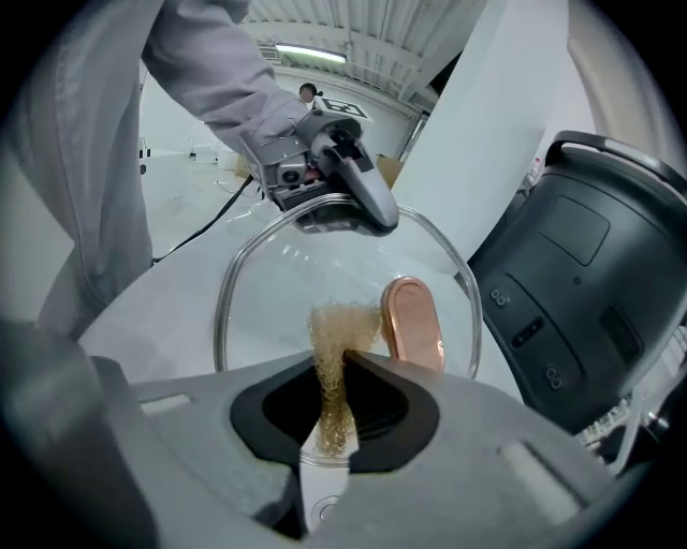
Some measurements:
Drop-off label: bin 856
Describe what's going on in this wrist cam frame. A gripper in the foreground holds a tool with a tuft of tan bristles, next to a rounded copper-coloured piece and a clear ring-shaped rim. Behind it, a grey-sleeved robot arm with a second gripper reaches in over a white surface. A large black case-like object stands on the right, and the room has a white ribbed ceiling with a strip light.
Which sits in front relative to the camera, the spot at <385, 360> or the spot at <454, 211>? the spot at <385, 360>
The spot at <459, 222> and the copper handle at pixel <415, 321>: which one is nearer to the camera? the copper handle at pixel <415, 321>
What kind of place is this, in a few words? White indoor workshop or lab
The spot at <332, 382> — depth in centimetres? about 9.0 centimetres
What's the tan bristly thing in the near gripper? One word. Brush
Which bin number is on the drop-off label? The drop-off label says bin 856.
